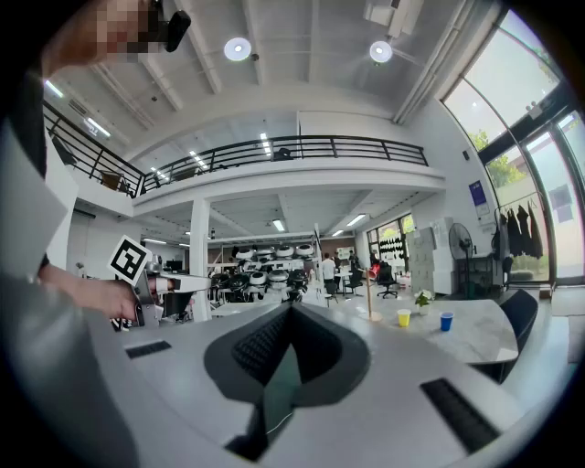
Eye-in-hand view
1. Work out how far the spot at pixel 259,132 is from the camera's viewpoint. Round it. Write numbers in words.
Fourteen feet
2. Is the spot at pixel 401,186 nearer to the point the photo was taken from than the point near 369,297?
Nope
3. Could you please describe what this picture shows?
This is a wide fisheye view over a gripper in a bright, high-ceilinged workspace, with a yellow cup, a blue cup and a small plant on a table, a person's hand at the left, and a railed upper level behind.
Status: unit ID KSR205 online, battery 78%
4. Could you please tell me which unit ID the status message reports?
The reported unit ID is KSR205.
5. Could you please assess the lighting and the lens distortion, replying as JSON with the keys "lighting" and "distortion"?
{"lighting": "bright, with daylight from windows and ceiling lights", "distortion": "strong fisheye curvature with dark corners"}
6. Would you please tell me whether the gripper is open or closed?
The gripper appears to be closed, with its black fingertips meeting.
